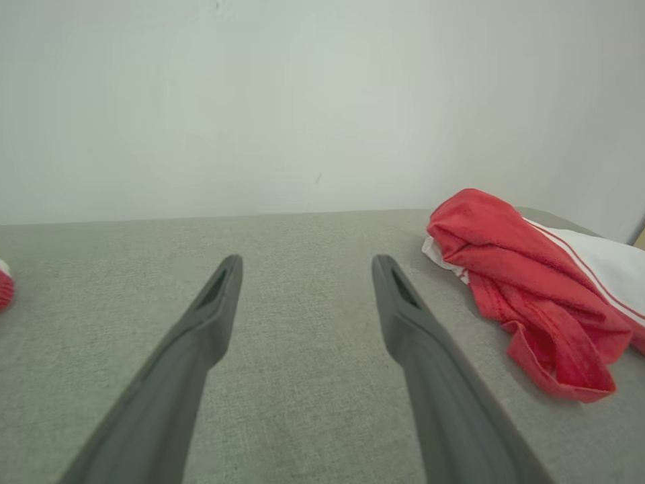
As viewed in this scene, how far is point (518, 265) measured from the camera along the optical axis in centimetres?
26.9

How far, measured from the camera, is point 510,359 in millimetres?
242

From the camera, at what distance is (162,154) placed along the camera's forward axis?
478 millimetres

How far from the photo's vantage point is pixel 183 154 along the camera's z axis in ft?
1.607

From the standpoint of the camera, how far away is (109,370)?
0.584 ft

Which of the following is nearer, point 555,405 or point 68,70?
point 555,405

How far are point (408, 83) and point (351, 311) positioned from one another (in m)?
0.486

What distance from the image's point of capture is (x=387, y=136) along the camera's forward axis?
2.024 feet

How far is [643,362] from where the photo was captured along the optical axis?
0.264 meters

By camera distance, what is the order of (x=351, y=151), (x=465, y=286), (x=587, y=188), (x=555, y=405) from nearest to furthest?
1. (x=555, y=405)
2. (x=465, y=286)
3. (x=351, y=151)
4. (x=587, y=188)

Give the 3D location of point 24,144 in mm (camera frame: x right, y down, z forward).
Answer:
(-401, -130, 401)

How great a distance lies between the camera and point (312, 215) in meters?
0.440

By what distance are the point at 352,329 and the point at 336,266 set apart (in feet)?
0.271

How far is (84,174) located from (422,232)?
0.478 meters

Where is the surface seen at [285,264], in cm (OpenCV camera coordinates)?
(-3.5, 2.0, 30.3)

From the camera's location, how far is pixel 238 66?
18.26 inches

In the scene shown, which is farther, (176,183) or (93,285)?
(176,183)

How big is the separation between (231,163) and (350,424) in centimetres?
44.4

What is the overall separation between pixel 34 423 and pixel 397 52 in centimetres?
63.1

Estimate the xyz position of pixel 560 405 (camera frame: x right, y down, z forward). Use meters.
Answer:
(0.150, 0.104, 0.215)

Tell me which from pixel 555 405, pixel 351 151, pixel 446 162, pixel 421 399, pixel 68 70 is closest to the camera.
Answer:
pixel 421 399

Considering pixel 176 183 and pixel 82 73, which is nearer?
pixel 82 73

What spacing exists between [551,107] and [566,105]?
49mm
